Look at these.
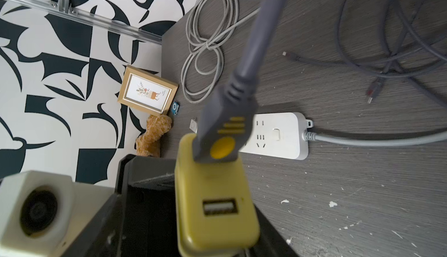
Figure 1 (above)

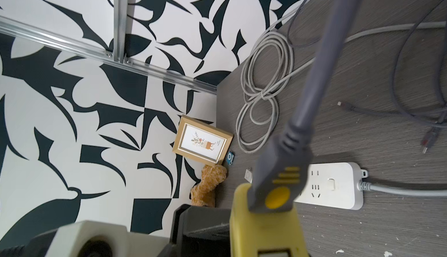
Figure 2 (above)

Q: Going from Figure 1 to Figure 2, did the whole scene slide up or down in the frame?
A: Down.
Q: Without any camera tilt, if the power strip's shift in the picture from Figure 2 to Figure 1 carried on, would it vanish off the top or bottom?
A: Top.
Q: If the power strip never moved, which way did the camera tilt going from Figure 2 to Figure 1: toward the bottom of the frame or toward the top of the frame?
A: Toward the bottom of the frame.
